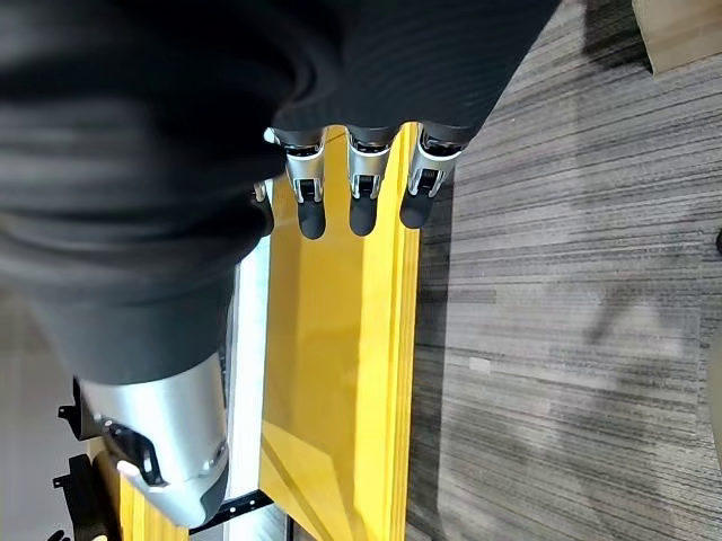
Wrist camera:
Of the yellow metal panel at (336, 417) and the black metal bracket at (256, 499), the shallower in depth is the yellow metal panel.
